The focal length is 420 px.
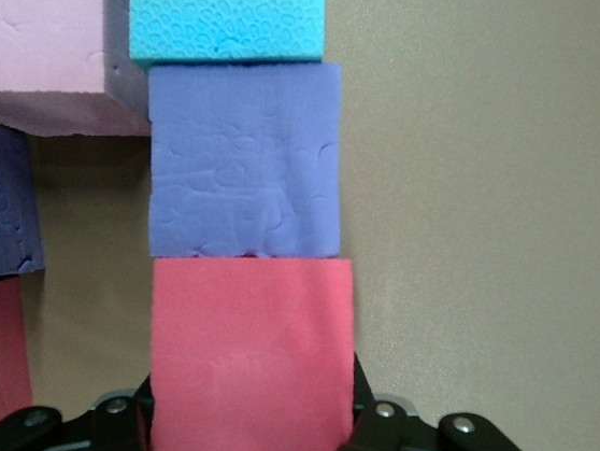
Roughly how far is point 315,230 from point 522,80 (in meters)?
0.13

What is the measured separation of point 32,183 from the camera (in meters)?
0.18

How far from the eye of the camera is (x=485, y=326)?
18.6 cm

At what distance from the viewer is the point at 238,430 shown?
0.12m

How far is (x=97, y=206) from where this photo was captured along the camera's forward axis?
7.26 inches

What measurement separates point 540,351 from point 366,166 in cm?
11.2

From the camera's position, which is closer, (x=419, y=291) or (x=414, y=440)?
(x=414, y=440)

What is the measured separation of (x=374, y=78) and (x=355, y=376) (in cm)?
12.5

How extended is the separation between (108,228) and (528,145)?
19.1 centimetres

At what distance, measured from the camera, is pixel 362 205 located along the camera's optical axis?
0.18 meters

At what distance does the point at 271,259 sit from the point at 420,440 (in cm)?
6.2

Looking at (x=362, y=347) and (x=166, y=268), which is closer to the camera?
(x=166, y=268)

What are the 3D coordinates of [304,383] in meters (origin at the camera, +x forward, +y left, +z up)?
(0.121, -0.001, -0.046)

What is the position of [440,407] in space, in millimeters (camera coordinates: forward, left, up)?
(186, -62, -81)

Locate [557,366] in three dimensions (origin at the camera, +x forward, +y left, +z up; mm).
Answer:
(186, -114, -62)

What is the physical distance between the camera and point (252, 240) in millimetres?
124

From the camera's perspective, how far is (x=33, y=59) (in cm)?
12.4

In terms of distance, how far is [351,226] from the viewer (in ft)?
0.61

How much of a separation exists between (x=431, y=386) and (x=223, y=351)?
11.0 cm

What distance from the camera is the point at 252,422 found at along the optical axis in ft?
0.39

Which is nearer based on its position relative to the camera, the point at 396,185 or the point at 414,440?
the point at 414,440
